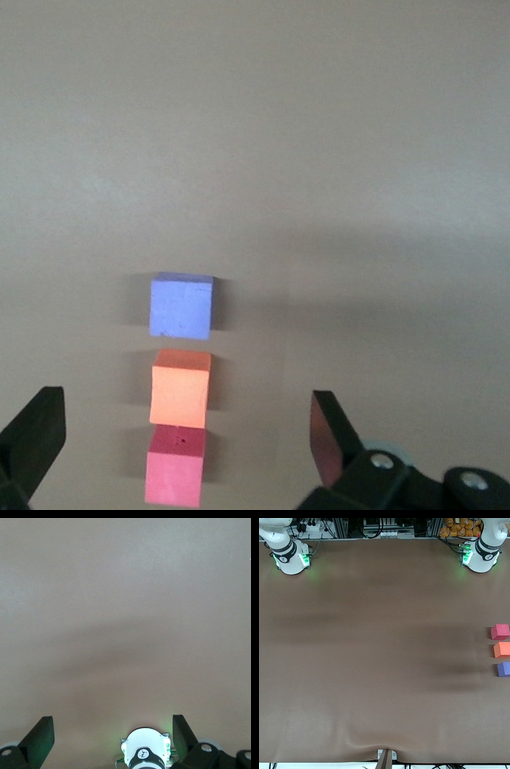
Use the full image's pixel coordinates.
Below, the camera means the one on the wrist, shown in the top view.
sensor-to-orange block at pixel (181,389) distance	44 cm
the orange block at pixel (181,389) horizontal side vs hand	left
